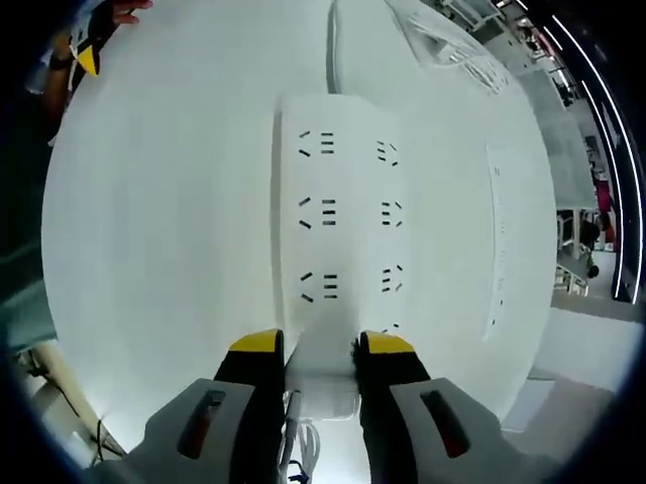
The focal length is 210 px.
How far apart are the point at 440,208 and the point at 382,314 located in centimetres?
12.4

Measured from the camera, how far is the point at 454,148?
0.647 feet

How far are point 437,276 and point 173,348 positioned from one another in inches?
9.81

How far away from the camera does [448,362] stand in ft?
0.673

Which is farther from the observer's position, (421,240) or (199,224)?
(421,240)

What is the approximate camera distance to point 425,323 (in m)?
0.187

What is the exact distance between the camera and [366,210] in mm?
132

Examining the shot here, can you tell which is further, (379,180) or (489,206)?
(489,206)

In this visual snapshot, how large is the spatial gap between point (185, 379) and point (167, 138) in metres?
0.200

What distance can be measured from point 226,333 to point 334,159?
0.145 meters

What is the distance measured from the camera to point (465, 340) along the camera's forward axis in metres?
0.212

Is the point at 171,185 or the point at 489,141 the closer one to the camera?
the point at 171,185

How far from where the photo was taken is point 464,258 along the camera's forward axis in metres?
0.202

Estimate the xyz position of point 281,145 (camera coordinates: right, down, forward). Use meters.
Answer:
(-0.031, -0.070, 0.143)

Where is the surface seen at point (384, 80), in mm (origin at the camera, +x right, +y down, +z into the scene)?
(64, -169, 170)

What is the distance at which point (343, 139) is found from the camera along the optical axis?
12.9cm

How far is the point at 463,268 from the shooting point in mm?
202

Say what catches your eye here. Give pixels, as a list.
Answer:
- white rectangular charger (323,378)
